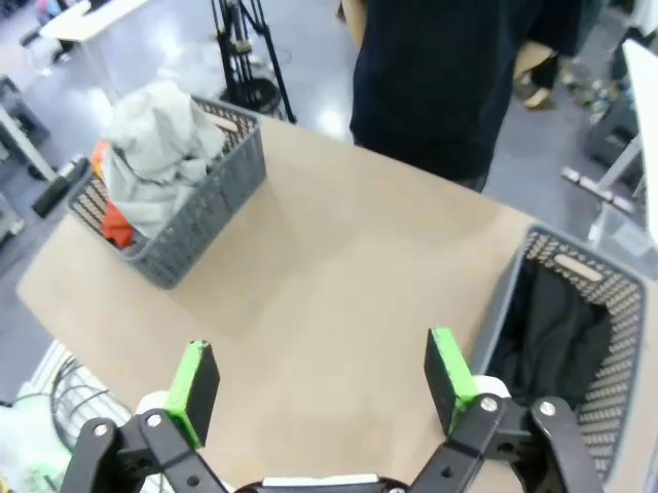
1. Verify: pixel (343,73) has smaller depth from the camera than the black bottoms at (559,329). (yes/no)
no
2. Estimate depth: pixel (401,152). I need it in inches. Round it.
Pixel (401,152) sits about 31in away.
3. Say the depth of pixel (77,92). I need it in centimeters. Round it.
I'd say 234cm.
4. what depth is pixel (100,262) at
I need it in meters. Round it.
About 0.60m from the camera.
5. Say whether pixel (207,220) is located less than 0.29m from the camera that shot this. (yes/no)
no
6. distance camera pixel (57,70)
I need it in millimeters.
Depth: 2616mm.
